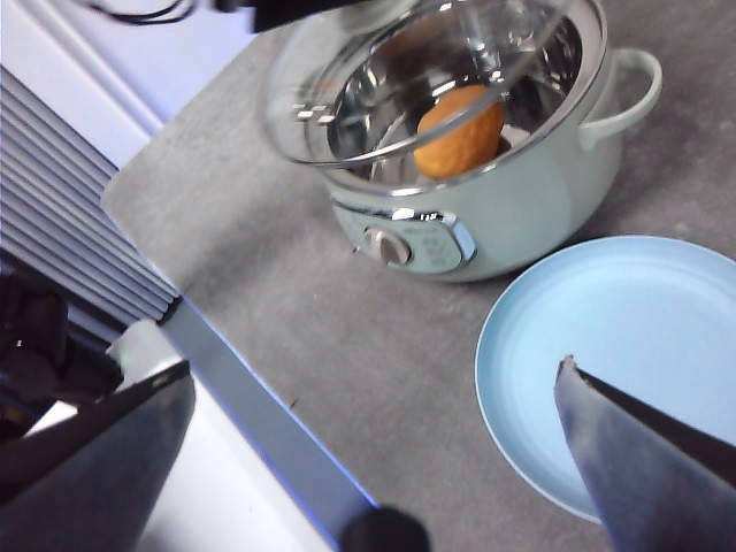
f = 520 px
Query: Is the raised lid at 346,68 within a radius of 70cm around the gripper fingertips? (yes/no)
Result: Yes
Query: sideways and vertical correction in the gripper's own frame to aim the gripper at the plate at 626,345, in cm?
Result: Move 17.6cm to the right and 10.7cm down.
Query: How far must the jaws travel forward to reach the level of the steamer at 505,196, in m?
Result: Estimated 0.229m.
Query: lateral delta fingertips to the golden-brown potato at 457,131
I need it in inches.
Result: 2.5in to the right, approximately.
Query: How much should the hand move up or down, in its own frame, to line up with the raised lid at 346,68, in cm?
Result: Go 7.6cm up.
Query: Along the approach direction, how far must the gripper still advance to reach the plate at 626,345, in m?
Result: 0.208m ahead.
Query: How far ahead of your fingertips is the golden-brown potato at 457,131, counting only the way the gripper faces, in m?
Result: 0.298m more.
